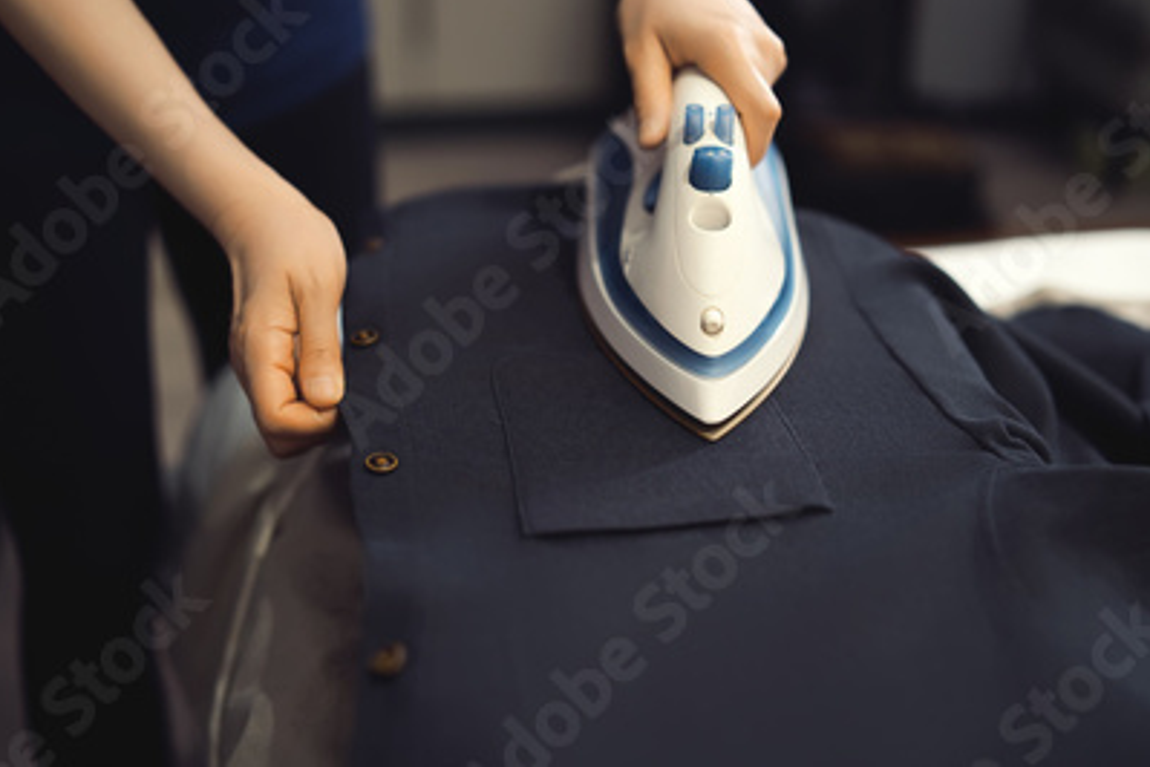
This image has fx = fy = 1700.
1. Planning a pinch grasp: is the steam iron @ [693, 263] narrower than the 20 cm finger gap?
Yes.
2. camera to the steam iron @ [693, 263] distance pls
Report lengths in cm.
87.8 cm.
